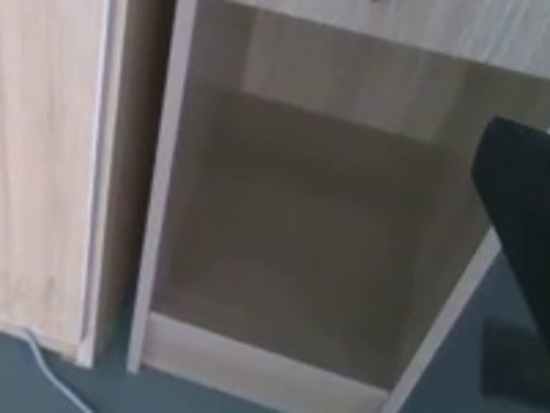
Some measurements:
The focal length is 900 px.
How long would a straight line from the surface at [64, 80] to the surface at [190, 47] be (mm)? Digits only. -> 95
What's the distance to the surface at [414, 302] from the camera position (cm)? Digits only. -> 93.2
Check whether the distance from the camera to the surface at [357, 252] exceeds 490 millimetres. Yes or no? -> Yes
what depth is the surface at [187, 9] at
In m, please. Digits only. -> 0.626
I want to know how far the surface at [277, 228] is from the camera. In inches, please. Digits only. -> 39.2
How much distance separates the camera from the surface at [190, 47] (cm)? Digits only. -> 65.4
